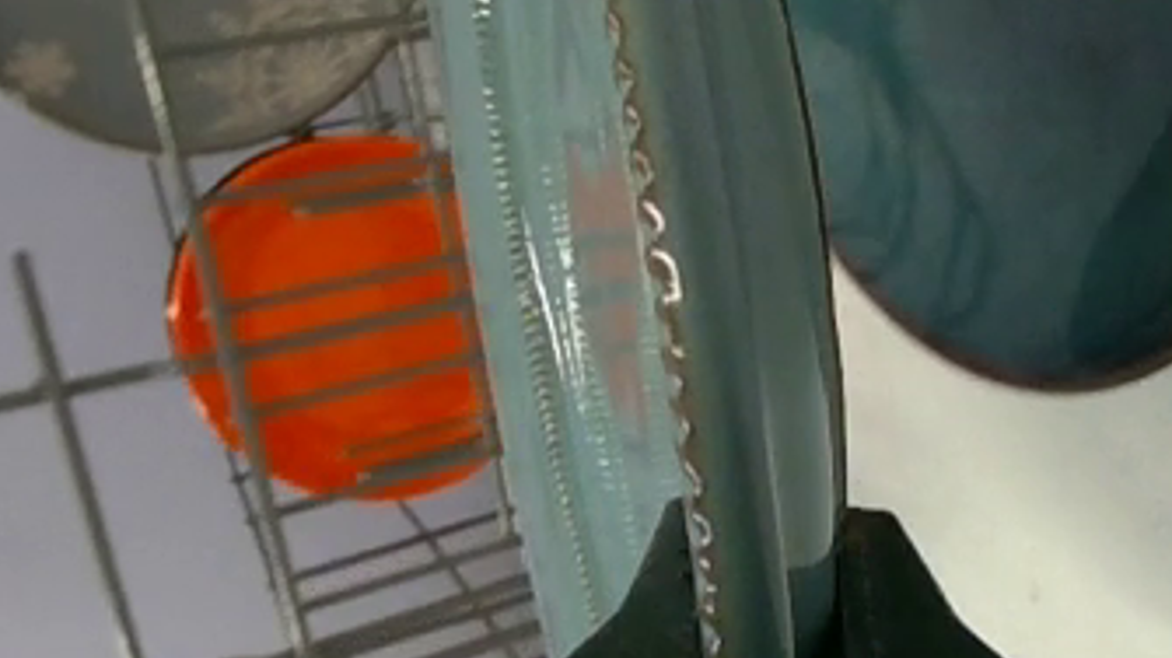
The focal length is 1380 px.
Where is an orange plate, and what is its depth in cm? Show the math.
Location: (344, 292)
Endpoints: (314, 142), (393, 498)
Size in pixels = √((393 - 314)² + (498 - 142)²) = 365 px
Real size ≈ 14.8 cm
Depth = focal length × real size / size in pixels = 1380 × 14.8 / 365 = 56.0 cm
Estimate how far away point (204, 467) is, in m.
0.894
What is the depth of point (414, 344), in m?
0.564
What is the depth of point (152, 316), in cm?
86.5
